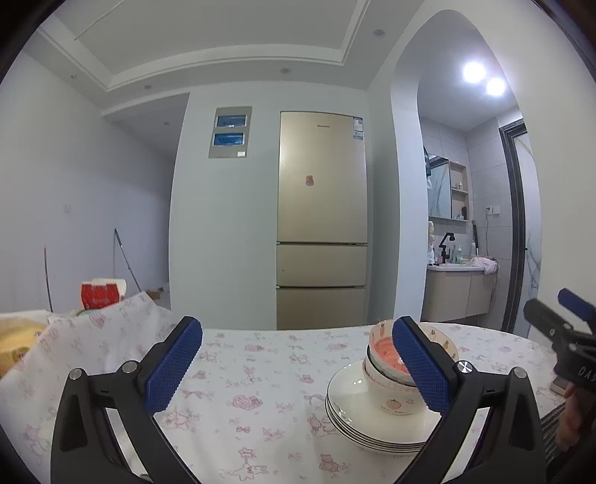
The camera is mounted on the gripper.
**Question:** Tell me the distance between the camera and the surface at (441, 306). Answer in a sentence.
**Answer:** The camera's distance to the surface at (441, 306) comes out to 4.6 feet.

**Question:** Next, the distance between the surface at (350, 130) and the surface at (174, 96). Answer in a sentence.
**Answer:** The direct distance between the surface at (350, 130) and the surface at (174, 96) works out to 5.8 feet.

**Question:** is the surface at (119, 241) nearer to camera compared to the surface at (350, 130)
**Answer:** No

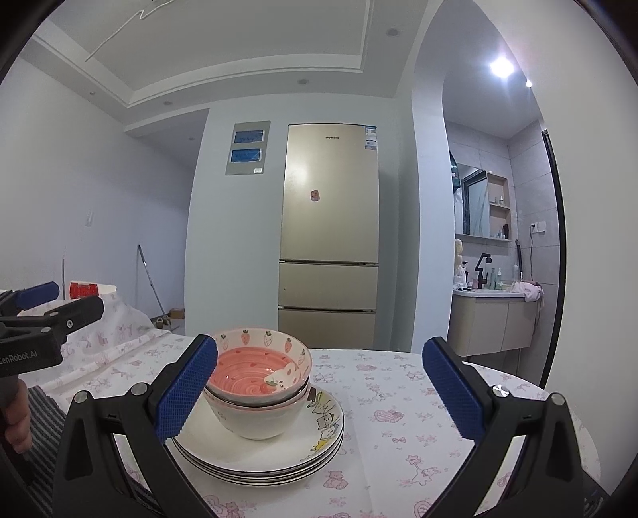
**Question:** Tell me the distance between the camera and the surface at (334, 366). Answer in a sentence.
**Answer:** The camera's distance to the surface at (334, 366) comes out to 1.7 feet.

**Question:** Next, the distance between the surface at (150, 230) and the surface at (364, 245). Answer in a sentence.
**Answer:** The direct distance between the surface at (150, 230) and the surface at (364, 245) works out to 9.3 feet.

**Question:** is the surface at (444, 247) nearer to camera compared to the surface at (171, 208)
**Answer:** Yes

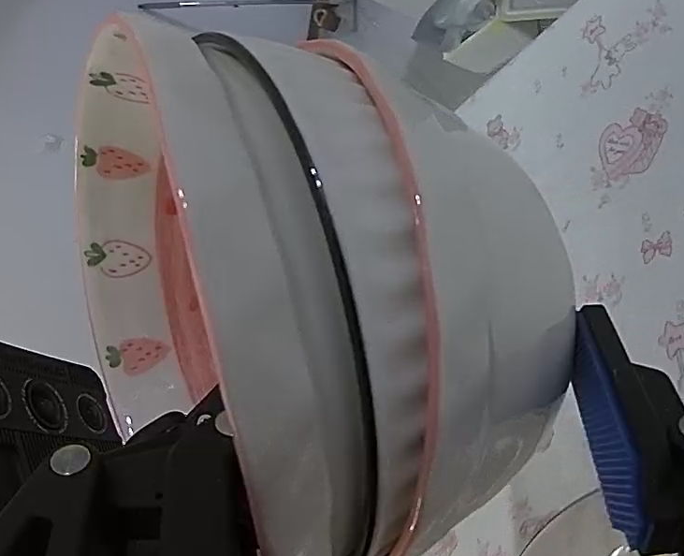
**Question:** Tell me the distance between the camera and the surface at (412, 66). Answer in a sentence.
**Answer:** The camera's distance to the surface at (412, 66) comes out to 6.6 feet.

**Question:** Next, the distance between the surface at (28, 406) and the surface at (68, 135). Answer in a sentence.
**Answer:** The direct distance between the surface at (28, 406) and the surface at (68, 135) works out to 8.4 feet.

**Question:** is the surface at (68, 135) nearer to camera compared to the surface at (187, 528)
**Answer:** No

